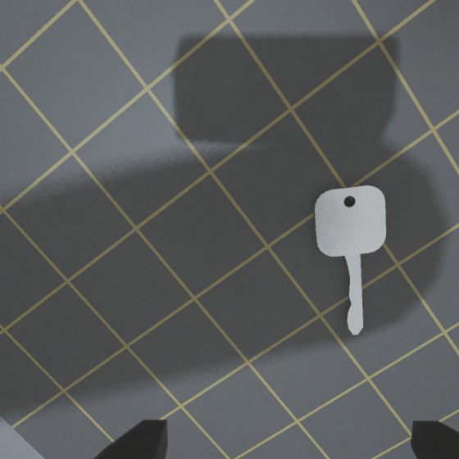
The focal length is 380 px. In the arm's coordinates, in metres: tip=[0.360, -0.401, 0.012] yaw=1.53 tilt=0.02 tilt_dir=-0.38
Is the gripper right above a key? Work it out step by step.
Key: at (351, 235)
Going straight down, the gripper lands at: (262, 283)
Gap right in the picture ≈ 0.030 m
Gap up in the picture ≈ 0.019 m
Picture right, in the arm's axes = (cos(yaw), sin(yaw)) = (cos(1.53), sin(1.53)) = (0.041, 0.999)
Picture up, in the arm's axes = (-sin(yaw), cos(yaw)) = (-0.999, 0.041)
Move = gap right × picture right + gap up × picture up = 0.030 × (0.041, 0.999) + 0.019 × (-0.999, 0.041) = (-0.018, 0.031) m
New position = tip + move = (0.360, -0.401) + (-0.018, 0.031) = (0.342, -0.370) m
Length of the move = √((-0.018)² + 0.031²) = 0.036 m
Lined up (within 0.02 m)? 0.036 ≥ 0.02, so no
